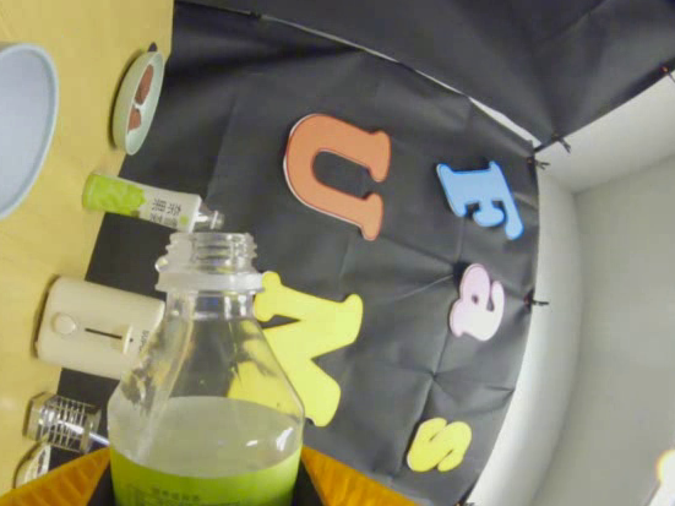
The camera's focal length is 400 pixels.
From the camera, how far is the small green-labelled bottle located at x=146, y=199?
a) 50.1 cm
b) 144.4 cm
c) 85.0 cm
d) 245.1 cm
a
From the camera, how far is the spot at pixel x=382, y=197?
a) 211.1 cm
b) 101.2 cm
b
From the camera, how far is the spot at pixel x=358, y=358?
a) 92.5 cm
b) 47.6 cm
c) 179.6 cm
a
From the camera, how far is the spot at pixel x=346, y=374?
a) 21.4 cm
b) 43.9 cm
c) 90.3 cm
c
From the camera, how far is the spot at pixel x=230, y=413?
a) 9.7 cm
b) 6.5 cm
a
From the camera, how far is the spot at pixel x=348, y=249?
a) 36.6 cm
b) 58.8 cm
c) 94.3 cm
c
